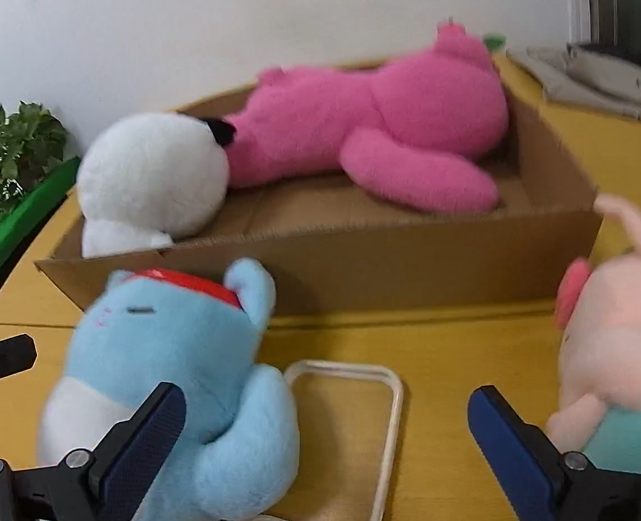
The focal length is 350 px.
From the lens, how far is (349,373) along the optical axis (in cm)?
20.2

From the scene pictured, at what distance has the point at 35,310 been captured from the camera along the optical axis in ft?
1.176

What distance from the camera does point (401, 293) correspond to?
20.5cm

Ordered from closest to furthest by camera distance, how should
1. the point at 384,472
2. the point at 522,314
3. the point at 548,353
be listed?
the point at 384,472 < the point at 548,353 < the point at 522,314

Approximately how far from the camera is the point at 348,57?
2.573 ft

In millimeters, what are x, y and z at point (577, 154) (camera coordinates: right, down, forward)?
(303, -132, 314)

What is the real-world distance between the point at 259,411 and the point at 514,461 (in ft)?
0.387

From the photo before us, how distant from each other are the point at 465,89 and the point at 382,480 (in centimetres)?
29.3

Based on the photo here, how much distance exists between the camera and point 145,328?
0.147m

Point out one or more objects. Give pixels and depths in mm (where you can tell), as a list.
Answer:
- open cardboard box [379, 261]: 184 mm
- potted plant [8, 159]
- clear phone case [323, 484]
- pink plush [379, 126]: 293 mm
- blue cat plush [177, 378]
- white plush [150, 176]: 258 mm

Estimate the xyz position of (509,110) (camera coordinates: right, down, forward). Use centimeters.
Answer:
(18.4, -15.0, 28.1)

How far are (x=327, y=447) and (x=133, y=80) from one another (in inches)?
43.73

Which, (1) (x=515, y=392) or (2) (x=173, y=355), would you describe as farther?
(1) (x=515, y=392)

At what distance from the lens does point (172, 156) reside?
0.875ft

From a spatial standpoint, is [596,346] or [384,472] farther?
[384,472]

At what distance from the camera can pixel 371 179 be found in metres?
0.285

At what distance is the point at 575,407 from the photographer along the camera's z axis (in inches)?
4.12

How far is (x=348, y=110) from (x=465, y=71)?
0.112m
